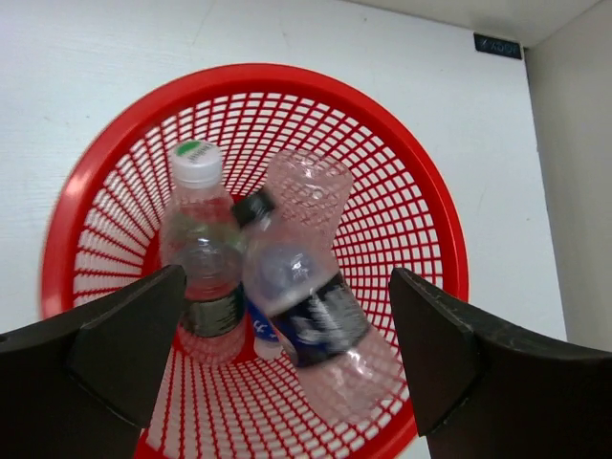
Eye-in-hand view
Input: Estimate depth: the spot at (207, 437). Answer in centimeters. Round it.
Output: about 24 cm
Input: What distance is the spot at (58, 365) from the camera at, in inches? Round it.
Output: about 3 in
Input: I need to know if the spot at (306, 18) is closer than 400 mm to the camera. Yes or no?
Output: no
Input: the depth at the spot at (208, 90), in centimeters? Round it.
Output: about 22 cm
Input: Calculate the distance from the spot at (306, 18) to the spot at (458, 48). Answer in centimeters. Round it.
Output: about 26 cm
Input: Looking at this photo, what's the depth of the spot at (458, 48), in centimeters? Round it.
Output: about 58 cm
